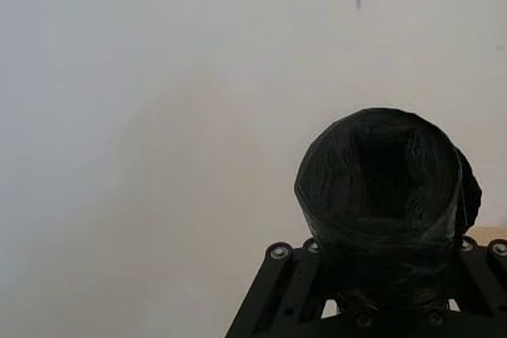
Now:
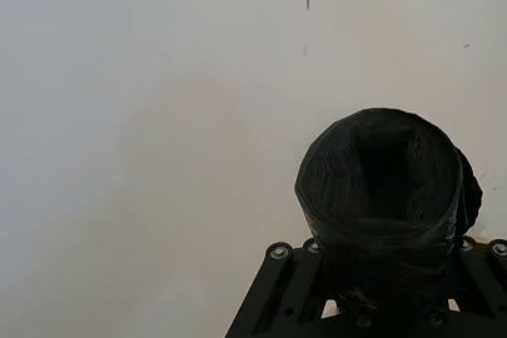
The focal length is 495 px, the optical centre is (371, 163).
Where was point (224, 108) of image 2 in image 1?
[283, 99]
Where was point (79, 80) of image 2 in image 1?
[166, 69]
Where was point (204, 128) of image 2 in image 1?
[266, 116]
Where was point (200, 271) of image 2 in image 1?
[256, 248]
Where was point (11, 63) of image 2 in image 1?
[115, 52]
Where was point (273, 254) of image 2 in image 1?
on the gripper
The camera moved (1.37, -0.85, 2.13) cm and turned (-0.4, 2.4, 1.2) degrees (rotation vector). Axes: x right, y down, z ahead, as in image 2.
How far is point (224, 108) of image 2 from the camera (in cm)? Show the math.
Same point in image 1: (283, 99)
Lens distortion: small
Corrected for the turn = (283, 99) rotated by (0.4, -2.4, -1.2) degrees = (260, 97)
Disparity in x = 260 - 224 = 36 px
Pixels from centre = 260 - 371 = -111 px
Depth = (focal length * move right - pixels from centre * move ahead) / disparity = (495 * 1.37 - (-111) * 2.13) / 36 = (678.15 - (-236.43)) / 36 = 914.58 / 36 = 25.4 cm
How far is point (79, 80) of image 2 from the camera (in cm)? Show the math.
Same point in image 1: (166, 69)
Lens distortion: small
Corrected for the turn = (166, 69) rotated by (0.4, -2.4, -1.2) degrees = (139, 68)
Disparity in x = 139 - 79 = 60 px
Pixels from centre = 139 - 371 = -232 px
Depth = (focal length * move right - pixels from centre * move ahead) / disparity = (495 * 1.37 - (-232) * 2.13) / 60 = (678.15 - (-494.16)) / 60 = 1172.31 / 60 = 19.5 cm
